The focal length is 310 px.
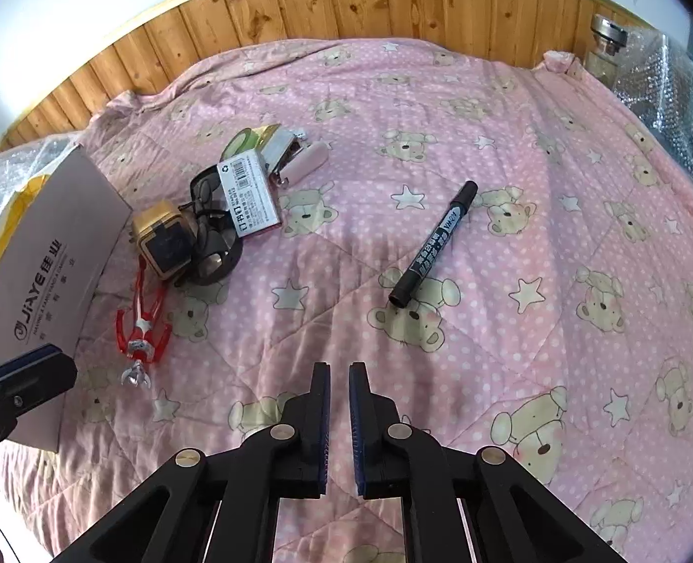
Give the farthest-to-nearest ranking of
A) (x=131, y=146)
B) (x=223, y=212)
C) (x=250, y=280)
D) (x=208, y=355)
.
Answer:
1. (x=131, y=146)
2. (x=223, y=212)
3. (x=250, y=280)
4. (x=208, y=355)

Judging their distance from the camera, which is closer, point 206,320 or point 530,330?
point 530,330

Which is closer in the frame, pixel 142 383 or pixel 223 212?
pixel 142 383

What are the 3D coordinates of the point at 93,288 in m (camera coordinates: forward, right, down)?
(0.255, -0.281, 0.005)

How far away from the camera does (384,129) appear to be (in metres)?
0.315

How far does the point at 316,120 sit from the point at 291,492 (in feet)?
1.252

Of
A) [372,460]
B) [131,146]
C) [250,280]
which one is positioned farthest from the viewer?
[131,146]

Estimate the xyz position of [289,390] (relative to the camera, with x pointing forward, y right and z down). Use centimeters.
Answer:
(18.2, -3.6, 6.9)

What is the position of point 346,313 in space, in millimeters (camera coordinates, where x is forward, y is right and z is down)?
(207, 0, 22)

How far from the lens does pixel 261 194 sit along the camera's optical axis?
23.8cm

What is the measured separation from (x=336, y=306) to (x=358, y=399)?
0.396 feet

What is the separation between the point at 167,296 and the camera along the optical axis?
9.32 inches

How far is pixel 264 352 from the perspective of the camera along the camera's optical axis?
0.652 feet

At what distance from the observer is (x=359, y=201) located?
0.257 meters

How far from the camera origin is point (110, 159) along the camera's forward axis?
39.5 centimetres

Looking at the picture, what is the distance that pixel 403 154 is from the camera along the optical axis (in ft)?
0.932

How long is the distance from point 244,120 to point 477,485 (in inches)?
18.18

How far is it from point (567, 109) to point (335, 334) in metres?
0.469

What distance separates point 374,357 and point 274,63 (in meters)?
0.518

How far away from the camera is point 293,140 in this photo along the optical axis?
0.893ft

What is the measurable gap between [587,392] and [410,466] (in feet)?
0.581

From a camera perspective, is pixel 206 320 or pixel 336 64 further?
pixel 336 64

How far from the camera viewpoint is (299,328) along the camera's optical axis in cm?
20.5
